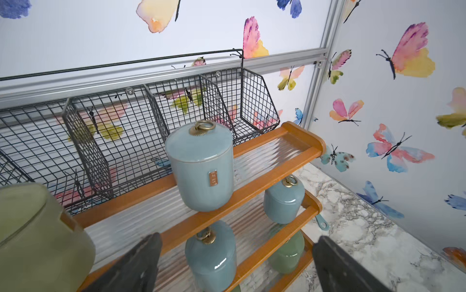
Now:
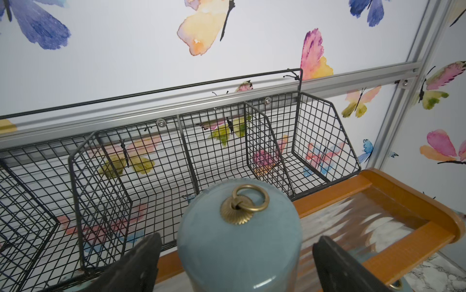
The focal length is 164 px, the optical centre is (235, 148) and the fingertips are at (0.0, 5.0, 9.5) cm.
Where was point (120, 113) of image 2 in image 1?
[90, 82]
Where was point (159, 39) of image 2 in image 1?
[119, 15]
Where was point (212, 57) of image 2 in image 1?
[170, 35]
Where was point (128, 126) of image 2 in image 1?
[99, 93]
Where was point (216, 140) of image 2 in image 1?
[178, 107]
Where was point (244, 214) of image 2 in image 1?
[202, 131]
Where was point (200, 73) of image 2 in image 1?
[160, 48]
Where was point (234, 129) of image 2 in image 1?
[193, 98]
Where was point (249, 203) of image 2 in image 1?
[204, 126]
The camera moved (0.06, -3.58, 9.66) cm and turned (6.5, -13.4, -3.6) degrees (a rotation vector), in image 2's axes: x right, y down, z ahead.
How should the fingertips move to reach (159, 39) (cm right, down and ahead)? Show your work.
In image 1: (119, 15)
Lens distortion: small
Without the rotation = (119, 15) rotated by (-6.5, 13.4, 3.6) degrees = (181, 51)
Parallax in x = 181 - 159 = 22 px
Pixels from centre = 181 - 235 = -54 px
Depth = (focal length * move right - pixels from centre * move ahead) / parallax = (164 * 0.06 - (-54) * 9.66) / 22 = (9.84 - (-521.64)) / 22 = 531.48 / 22 = 24.2 cm
Right of the camera ~ -11.3 cm
Down from the camera ~ -15.1 cm
Offset = (right, down, depth) - fingertips = (-11.3, -15.1, 24.2) - (0.0, 5.0, 9.5) = (-11.3, -20.1, 14.7) cm
Would closing now pinch that exact spot? no
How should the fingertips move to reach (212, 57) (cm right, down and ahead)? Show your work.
In image 1: (170, 35)
Lens distortion: small
Without the rotation = (170, 35) rotated by (-6.5, 13.4, 3.6) degrees = (220, 63)
Parallax in x = 220 - 212 = 8 px, too small to triangulate
Depth by eye ~ 26.9 cm
Right of the camera ~ -3.7 cm
Down from the camera ~ -14.0 cm
Offset = (right, down, depth) - fingertips = (-3.7, -14.0, 26.9) - (0.0, 5.0, 9.5) = (-3.7, -19.0, 17.4) cm
Would closing now pinch that exact spot? no
